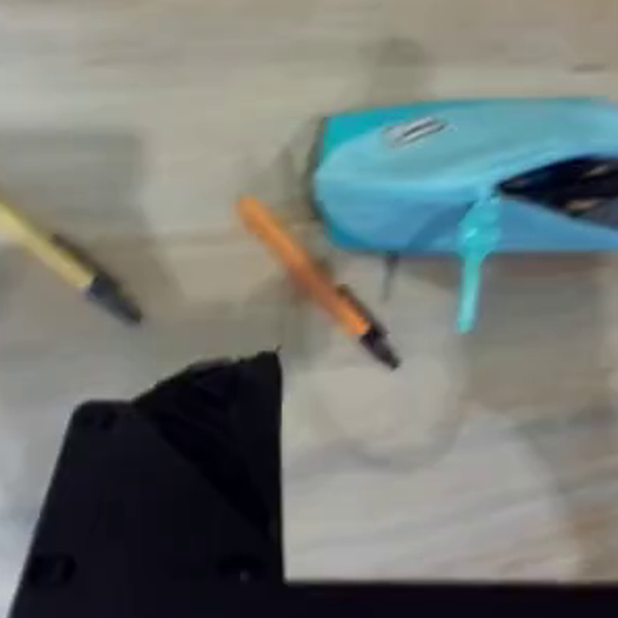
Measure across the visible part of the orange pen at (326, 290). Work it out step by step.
Real span ≈ 14.5 cm
Opposite edges: (238, 202), (399, 363)
Apparent span = √((399 - 238)² + (363 - 202)²) = 228 px
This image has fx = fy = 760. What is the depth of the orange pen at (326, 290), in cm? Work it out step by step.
Depth = focal length × real span / apparent span = 760 × 14.5 / 228 = 48.3 cm
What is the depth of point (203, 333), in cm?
44.5
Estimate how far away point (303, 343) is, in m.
0.468
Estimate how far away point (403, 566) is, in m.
0.510
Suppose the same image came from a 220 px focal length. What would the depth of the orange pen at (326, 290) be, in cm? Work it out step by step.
Depth = focal length × real span / apparent span = 220 × 14.5 / 228 = 14.0 cm
